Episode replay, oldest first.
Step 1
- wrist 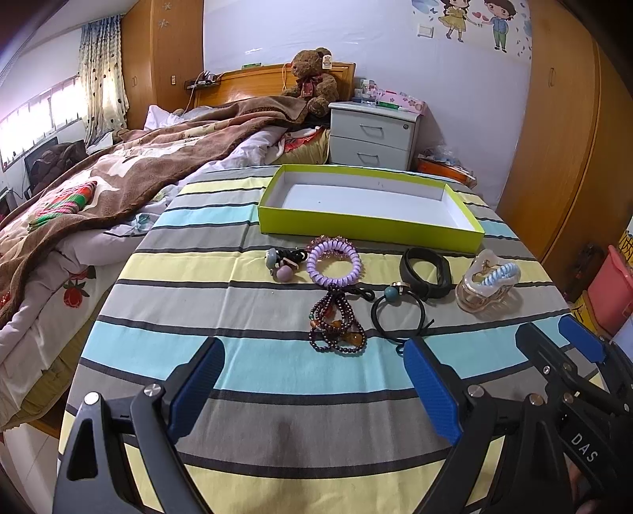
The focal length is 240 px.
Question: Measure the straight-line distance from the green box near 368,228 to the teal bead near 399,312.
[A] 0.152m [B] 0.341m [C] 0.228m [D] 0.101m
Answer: [D] 0.101m

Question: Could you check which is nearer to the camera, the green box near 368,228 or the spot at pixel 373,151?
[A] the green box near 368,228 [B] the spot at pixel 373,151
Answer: [A] the green box near 368,228

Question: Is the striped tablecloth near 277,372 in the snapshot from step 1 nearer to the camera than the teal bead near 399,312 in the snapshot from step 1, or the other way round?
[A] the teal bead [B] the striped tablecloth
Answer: [B] the striped tablecloth

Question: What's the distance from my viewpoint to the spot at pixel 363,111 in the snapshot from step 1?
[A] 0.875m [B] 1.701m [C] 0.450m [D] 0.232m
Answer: [A] 0.875m

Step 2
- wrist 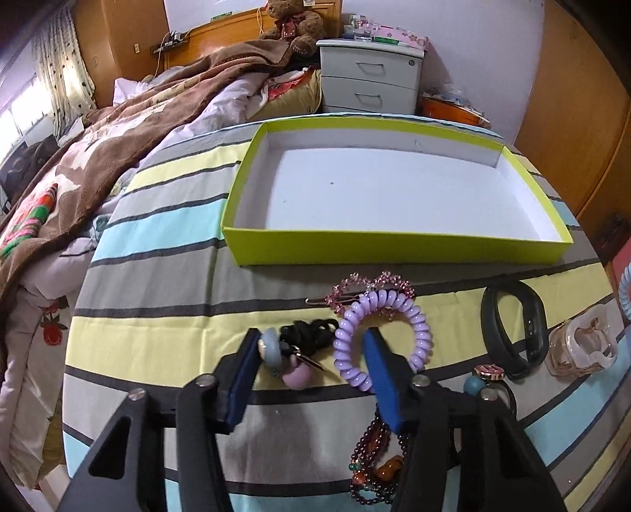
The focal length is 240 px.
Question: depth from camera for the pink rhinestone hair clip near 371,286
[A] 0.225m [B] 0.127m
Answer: [B] 0.127m

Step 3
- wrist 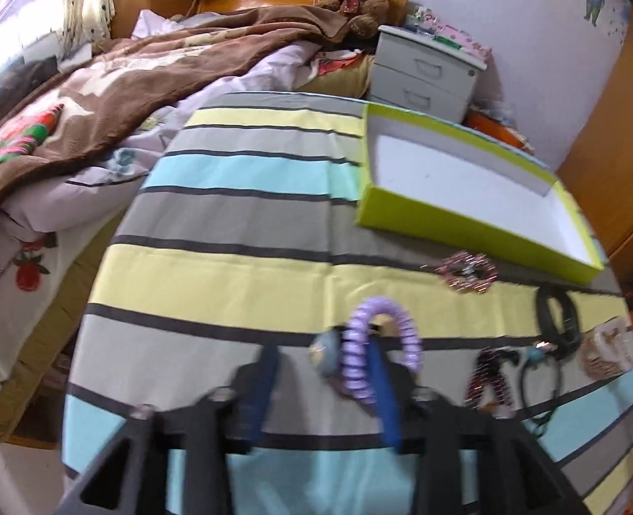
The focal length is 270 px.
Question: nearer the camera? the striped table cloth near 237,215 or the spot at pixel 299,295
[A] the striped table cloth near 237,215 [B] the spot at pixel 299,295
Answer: [B] the spot at pixel 299,295

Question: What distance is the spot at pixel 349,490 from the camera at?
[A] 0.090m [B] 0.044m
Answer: [A] 0.090m

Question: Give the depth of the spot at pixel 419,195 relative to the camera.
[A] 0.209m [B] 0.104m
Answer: [A] 0.209m

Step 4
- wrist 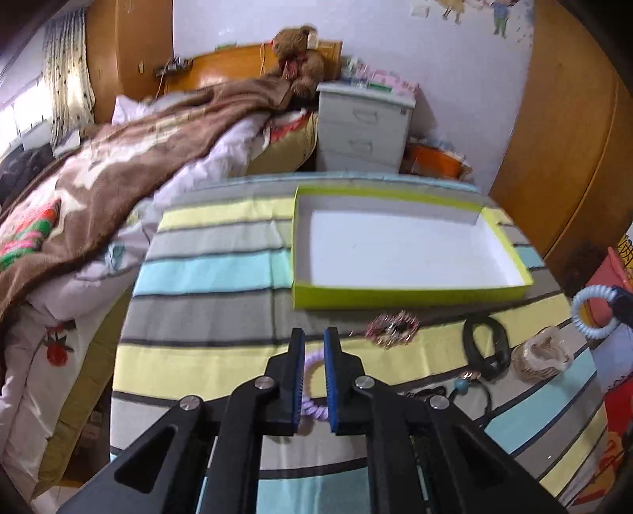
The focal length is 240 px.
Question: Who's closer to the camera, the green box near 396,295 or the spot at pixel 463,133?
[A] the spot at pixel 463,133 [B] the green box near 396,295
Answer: [B] the green box near 396,295

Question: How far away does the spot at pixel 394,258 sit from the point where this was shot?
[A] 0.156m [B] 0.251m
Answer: [B] 0.251m

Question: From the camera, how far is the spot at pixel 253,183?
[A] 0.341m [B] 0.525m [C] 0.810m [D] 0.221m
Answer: [A] 0.341m

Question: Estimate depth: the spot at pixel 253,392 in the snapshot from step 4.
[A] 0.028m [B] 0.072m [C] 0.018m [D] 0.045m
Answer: [B] 0.072m

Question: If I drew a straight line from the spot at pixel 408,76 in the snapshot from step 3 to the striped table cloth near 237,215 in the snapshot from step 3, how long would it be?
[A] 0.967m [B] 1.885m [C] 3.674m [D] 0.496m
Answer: [A] 0.967m

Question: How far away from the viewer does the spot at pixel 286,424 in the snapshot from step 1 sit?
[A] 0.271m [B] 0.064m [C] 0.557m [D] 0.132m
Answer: [D] 0.132m

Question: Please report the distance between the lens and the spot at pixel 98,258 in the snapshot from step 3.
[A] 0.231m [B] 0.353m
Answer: [B] 0.353m

